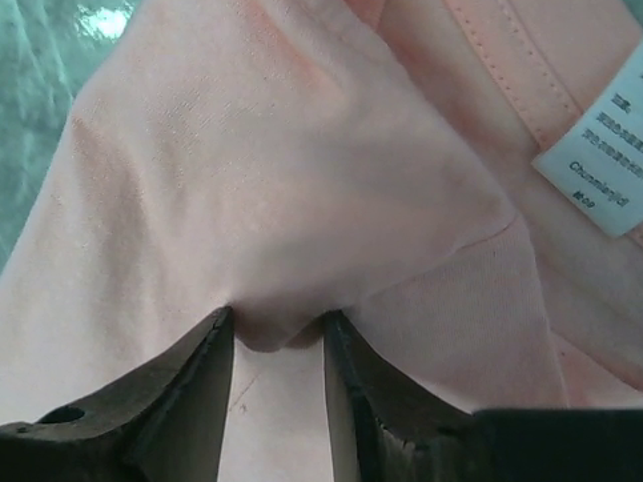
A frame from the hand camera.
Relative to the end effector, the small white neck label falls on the right.
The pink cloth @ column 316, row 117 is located 6.0cm from the end effector's fingertips.
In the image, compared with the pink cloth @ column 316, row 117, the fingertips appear lower.
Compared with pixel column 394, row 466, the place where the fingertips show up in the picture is higher.
